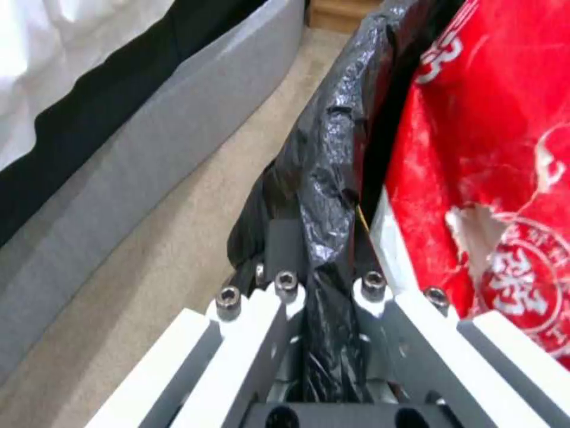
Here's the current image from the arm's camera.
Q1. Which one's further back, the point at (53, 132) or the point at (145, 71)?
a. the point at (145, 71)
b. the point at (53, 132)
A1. a

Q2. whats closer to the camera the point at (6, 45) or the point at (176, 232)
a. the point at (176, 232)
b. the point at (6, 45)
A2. b

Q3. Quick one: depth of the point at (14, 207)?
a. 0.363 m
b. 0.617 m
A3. a

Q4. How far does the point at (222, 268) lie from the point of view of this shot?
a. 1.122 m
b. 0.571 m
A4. b

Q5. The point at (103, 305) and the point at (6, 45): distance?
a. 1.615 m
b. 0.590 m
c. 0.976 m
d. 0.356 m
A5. d

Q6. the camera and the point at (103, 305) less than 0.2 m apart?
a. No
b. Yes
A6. a

